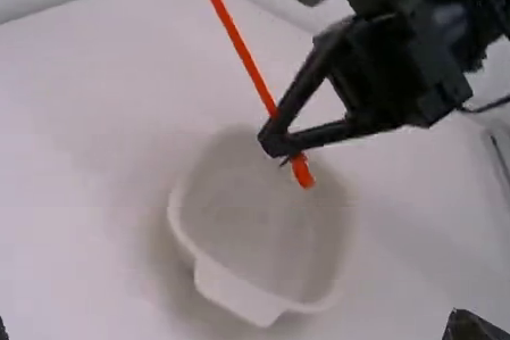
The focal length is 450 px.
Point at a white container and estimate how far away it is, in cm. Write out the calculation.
Position in the image: (264, 239)
Opposite edges: (172, 190), (342, 267)
Size in the image = sqrt((342 - 172)^2 + (267 - 190)^2) = 187 px
Physical size: about 14.6 cm
Depth = focal length * physical size / size in the image = 450 * 14.6 / 187 = 35.1 cm
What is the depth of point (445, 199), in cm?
57.2
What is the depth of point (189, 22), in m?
0.69
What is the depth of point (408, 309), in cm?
39.0
